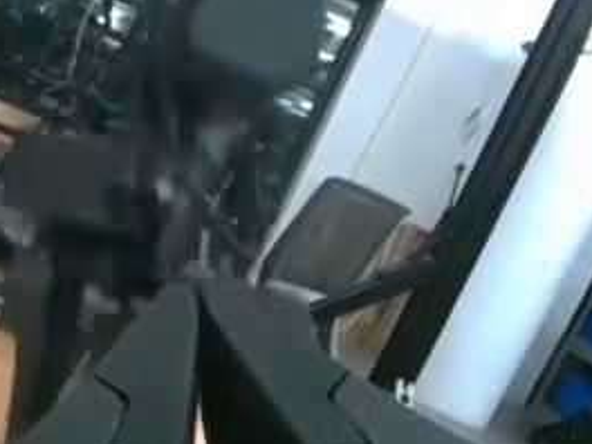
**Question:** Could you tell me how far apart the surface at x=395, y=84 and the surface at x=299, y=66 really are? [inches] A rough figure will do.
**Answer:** 168 inches

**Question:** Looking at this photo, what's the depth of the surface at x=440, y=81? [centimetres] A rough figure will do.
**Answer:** 448 centimetres

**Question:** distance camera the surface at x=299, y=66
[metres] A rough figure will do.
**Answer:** 0.29 metres

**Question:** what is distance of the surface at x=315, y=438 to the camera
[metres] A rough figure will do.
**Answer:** 0.06 metres

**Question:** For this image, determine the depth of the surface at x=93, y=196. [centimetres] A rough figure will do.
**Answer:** 26 centimetres

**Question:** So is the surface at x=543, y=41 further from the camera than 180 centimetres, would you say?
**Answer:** no

